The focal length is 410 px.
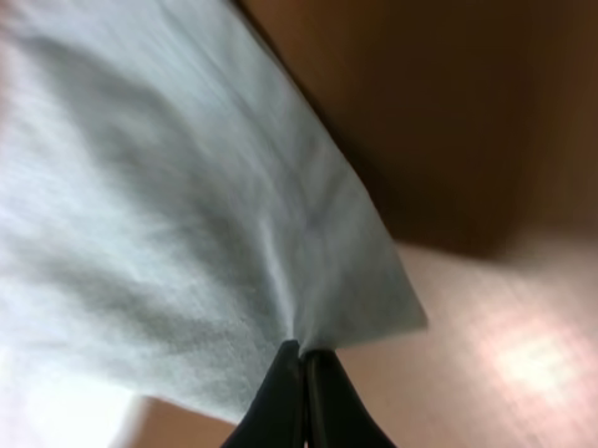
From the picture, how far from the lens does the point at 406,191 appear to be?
0.348ft

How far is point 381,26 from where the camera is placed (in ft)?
0.32

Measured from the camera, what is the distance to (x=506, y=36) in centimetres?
8.5

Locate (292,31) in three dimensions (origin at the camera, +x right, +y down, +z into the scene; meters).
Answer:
(-0.002, -0.051, 0.107)

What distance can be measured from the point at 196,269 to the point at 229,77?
0.06 meters

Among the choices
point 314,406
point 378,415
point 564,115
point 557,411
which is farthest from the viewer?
point 378,415

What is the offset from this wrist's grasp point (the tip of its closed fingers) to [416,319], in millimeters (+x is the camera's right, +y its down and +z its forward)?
(33, -7, 21)

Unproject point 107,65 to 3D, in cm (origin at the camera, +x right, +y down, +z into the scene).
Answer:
(-6.4, -5.3, 13.5)

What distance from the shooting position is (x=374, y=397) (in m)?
0.13

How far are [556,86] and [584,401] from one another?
7.8cm

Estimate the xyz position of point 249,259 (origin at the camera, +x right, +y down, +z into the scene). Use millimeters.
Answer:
(-15, 11, 125)

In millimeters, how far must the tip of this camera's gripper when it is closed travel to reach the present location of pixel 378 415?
55

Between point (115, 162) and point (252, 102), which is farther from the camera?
point (115, 162)

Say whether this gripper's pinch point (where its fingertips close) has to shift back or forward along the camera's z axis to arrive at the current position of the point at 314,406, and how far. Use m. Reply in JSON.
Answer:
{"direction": "back", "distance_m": 0.030}

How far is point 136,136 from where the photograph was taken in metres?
0.14

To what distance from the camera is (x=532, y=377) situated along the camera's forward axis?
0.346 feet

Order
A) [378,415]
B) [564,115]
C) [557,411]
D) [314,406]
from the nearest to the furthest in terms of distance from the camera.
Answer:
1. [314,406]
2. [564,115]
3. [557,411]
4. [378,415]

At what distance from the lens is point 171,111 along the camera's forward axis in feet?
0.42

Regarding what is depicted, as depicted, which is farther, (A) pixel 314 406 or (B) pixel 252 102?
(B) pixel 252 102

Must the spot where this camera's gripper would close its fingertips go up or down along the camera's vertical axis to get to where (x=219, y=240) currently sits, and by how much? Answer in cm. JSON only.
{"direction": "up", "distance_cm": 2.9}

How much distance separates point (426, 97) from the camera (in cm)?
9.7

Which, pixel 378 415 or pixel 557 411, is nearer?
pixel 557 411

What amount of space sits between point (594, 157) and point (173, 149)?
0.378 ft

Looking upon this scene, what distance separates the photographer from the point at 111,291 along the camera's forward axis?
0.505ft

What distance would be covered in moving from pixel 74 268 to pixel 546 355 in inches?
6.48

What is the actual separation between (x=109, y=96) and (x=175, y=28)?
37 mm

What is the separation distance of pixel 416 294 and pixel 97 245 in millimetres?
117
